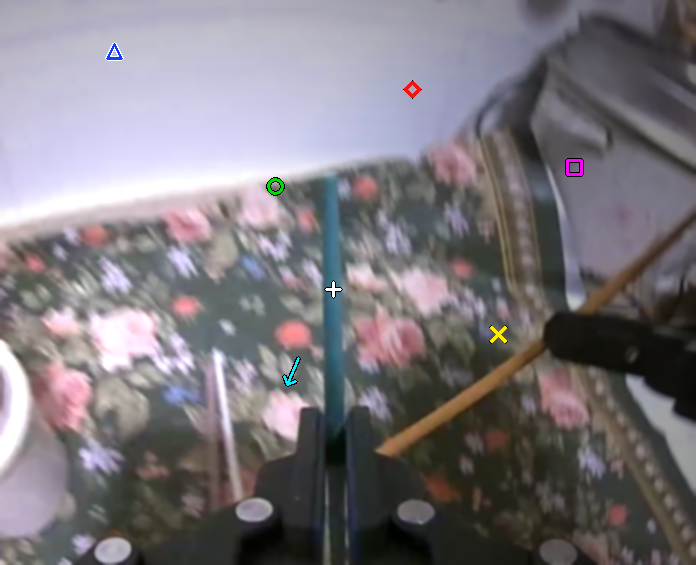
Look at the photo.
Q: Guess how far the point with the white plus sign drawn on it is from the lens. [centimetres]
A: 14.0 centimeters
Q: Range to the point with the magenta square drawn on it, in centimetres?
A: 38.5 centimeters
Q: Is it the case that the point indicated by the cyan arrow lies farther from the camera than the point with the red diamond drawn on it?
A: Nope
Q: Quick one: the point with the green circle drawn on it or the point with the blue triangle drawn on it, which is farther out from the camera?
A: The point with the green circle drawn on it
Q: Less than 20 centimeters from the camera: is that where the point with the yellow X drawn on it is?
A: Nope
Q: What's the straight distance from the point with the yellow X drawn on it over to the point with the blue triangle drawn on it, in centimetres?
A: 40.2 centimeters
